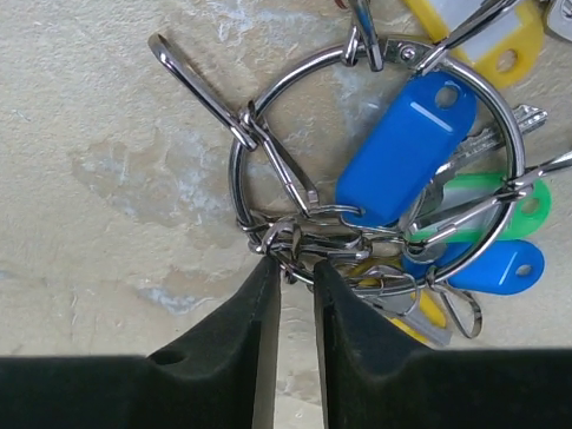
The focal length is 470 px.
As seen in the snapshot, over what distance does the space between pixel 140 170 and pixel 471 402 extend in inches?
5.02

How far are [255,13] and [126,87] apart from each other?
4.1cm

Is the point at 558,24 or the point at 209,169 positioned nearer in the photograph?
the point at 558,24

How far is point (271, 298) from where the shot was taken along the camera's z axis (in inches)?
4.45

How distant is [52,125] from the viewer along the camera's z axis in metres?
0.13

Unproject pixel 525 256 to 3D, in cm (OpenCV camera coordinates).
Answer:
(8.0, 1.4, 15.1)

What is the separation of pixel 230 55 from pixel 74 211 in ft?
0.25

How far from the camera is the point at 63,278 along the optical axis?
171 mm

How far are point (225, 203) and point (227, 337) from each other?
6.9 centimetres

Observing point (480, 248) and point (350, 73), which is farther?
point (480, 248)

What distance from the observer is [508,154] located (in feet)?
0.41

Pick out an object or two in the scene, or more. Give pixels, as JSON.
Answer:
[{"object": "keyring", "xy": [237, 183]}]

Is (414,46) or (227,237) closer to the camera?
(414,46)

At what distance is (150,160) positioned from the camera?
0.14 meters

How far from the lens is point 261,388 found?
0.09 m

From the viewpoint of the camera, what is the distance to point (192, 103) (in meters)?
0.13

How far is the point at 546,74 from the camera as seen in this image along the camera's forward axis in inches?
4.71

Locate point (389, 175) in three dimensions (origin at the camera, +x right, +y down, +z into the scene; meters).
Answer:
(0.029, -0.011, 0.128)
